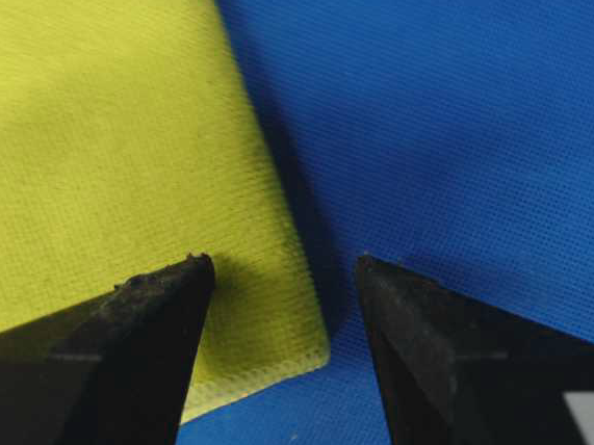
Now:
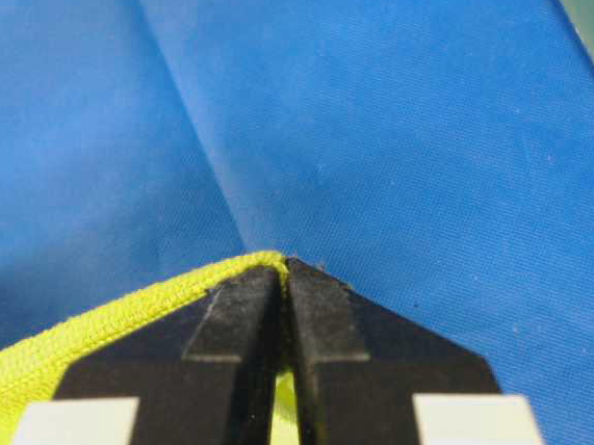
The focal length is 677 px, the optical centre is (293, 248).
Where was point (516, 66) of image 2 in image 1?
out of view
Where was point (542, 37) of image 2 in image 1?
out of view
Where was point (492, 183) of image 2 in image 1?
out of view
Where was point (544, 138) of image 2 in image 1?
out of view
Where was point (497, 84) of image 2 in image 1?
out of view
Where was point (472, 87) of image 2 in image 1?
out of view
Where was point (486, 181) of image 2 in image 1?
out of view
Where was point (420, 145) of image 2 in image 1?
out of view
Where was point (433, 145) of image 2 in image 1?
out of view
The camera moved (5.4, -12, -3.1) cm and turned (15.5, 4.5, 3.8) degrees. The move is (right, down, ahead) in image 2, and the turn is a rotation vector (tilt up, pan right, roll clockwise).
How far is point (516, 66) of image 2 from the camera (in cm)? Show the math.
In image 1: out of view, so can't triangulate
Depth ≈ 28.6 cm
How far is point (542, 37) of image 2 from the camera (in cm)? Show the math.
In image 1: out of view, so can't triangulate
Depth ≈ 29.0 cm
